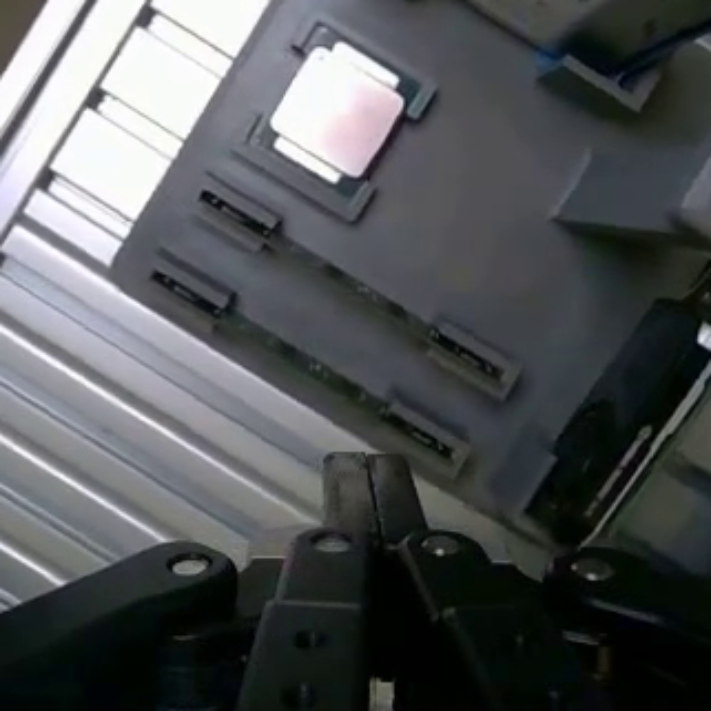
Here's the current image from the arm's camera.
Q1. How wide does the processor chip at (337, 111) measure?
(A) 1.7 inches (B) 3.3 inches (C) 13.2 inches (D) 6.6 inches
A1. A

